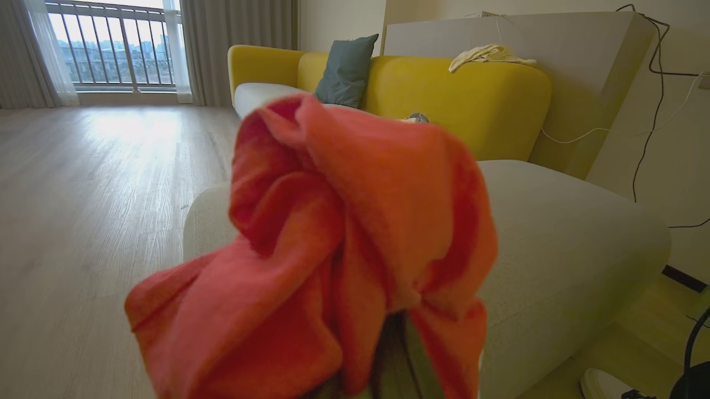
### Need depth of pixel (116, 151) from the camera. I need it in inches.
~65.0 inches

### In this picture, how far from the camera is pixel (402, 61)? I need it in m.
~1.443 metres

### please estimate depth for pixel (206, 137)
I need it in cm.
~204.3 centimetres

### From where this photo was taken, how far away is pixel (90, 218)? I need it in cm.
~101.1 centimetres

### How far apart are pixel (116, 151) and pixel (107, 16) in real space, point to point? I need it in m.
~2.036 metres

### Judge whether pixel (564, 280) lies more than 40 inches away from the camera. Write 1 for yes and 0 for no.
0

